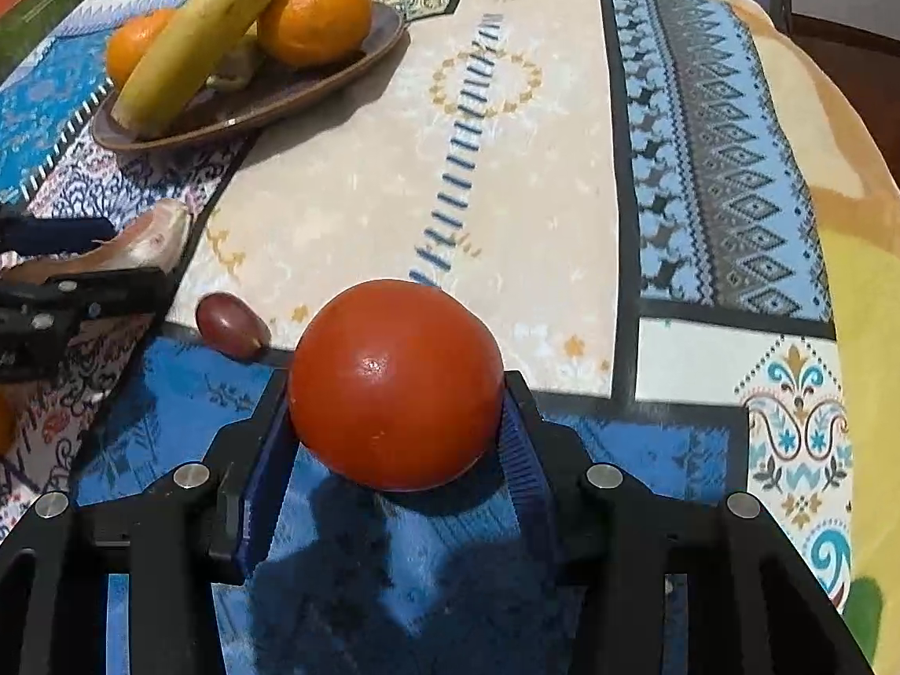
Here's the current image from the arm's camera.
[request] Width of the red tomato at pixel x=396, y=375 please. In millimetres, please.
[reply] Around 47 mm across.
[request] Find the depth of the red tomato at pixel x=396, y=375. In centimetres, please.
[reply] Around 9 cm.
